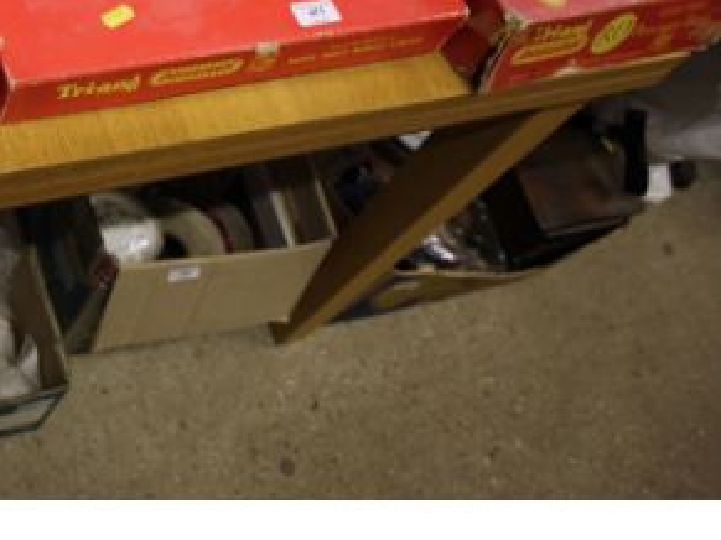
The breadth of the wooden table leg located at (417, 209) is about 0.07 meters.
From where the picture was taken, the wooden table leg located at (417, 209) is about 1.91 meters away.
